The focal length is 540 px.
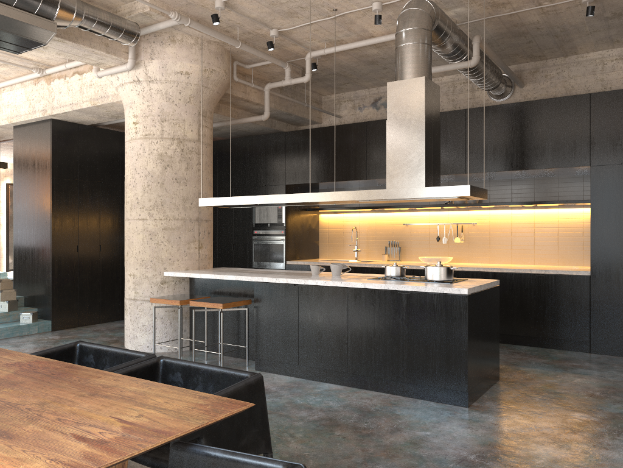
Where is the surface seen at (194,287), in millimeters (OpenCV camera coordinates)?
(-1380, 630, 6388)

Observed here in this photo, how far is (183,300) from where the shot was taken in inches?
220

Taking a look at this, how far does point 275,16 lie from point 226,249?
442cm

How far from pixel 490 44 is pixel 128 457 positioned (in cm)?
675

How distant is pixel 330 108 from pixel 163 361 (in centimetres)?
724

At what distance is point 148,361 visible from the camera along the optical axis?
2.79 metres

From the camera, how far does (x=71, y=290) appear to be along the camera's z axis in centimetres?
791

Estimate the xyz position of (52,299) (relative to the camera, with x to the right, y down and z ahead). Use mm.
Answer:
(-3679, 929, 7667)

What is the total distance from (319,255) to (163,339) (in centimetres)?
379

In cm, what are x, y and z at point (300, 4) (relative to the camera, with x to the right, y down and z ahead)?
(-12, -241, 568)

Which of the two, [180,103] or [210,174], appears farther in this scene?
[210,174]

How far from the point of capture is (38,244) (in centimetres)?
783

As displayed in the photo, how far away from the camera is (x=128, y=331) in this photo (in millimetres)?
6483

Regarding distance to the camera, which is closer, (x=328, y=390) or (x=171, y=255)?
(x=328, y=390)

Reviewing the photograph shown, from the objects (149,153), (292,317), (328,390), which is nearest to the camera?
(328,390)

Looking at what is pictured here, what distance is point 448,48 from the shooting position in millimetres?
5662

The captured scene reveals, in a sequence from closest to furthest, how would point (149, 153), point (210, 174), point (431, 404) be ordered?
1. point (431, 404)
2. point (149, 153)
3. point (210, 174)

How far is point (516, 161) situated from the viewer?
6713mm

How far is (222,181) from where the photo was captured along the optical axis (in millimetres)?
9377

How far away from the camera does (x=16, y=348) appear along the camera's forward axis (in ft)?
21.5

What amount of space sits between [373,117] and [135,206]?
4316mm

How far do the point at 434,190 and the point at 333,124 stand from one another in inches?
196

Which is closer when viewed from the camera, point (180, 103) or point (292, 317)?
point (292, 317)
